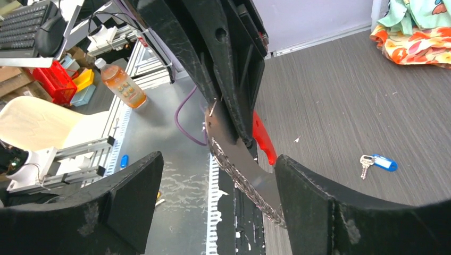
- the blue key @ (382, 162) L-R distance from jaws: right: 32.1 centimeters
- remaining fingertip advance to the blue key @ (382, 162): 15.9 centimeters
